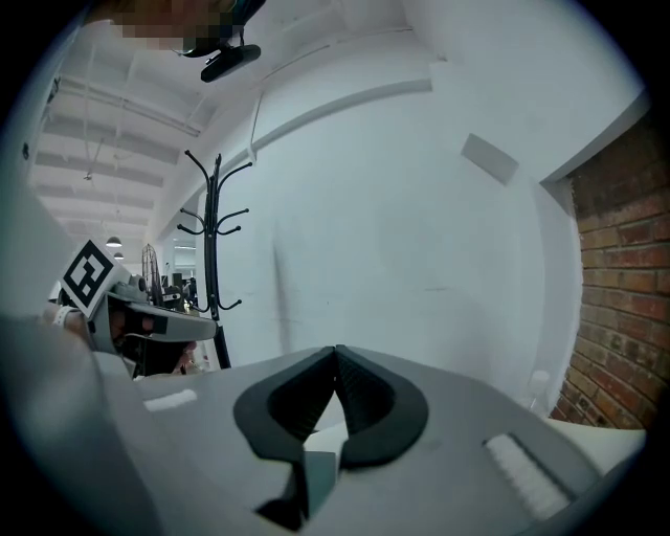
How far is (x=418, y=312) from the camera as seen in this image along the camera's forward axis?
0.584m

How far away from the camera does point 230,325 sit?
108.3 centimetres

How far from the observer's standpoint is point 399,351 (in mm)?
604

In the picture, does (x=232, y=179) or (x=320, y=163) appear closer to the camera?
(x=320, y=163)

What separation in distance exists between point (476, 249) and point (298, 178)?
94.1 centimetres

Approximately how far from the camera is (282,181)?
878mm

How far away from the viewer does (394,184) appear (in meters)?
0.627

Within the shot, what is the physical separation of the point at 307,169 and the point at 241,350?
4.406 feet

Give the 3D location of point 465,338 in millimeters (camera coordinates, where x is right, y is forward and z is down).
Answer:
(521, 498, 287)

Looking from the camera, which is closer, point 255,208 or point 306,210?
point 306,210

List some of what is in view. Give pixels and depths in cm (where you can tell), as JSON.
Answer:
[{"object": "coat rack", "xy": [210, 251], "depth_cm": 55.0}, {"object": "brick wall", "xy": [618, 284]}]

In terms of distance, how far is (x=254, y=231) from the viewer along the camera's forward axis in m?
0.961

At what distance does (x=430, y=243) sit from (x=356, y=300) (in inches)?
15.54

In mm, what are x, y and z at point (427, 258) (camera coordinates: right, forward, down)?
(365, 575, -37)

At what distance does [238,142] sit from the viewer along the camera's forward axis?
1.034 meters

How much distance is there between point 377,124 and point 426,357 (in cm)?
114.7

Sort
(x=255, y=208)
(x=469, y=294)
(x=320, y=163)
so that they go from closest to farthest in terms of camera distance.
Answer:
1. (x=469, y=294)
2. (x=320, y=163)
3. (x=255, y=208)

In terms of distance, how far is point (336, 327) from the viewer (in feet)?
2.375
